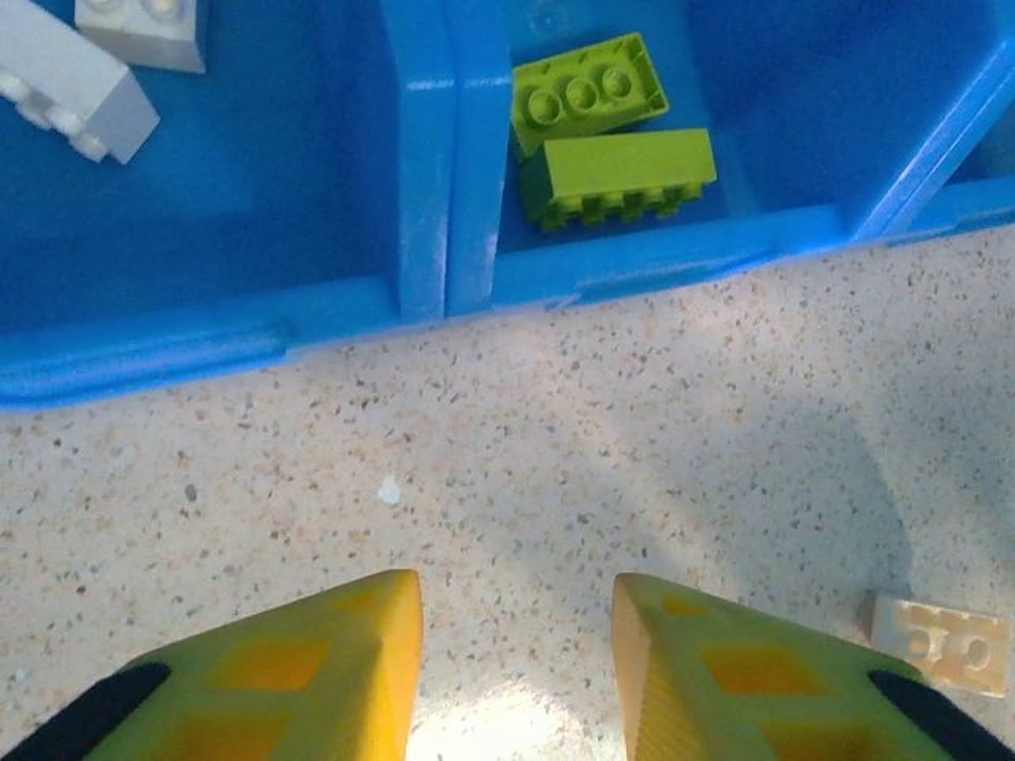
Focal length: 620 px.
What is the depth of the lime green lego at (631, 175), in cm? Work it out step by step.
Physical size ≈ 6.9 cm
Endpoints: (522, 189), (714, 165)
Size in pixels = √((714 - 522)² + (189 - 165)²) = 193 px
Distance = focal length × physical size / size in pixels = 620 × 6.9 / 193 = 22.2 cm
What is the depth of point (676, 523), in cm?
24.5
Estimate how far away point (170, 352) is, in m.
0.150
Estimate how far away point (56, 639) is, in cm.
18.5
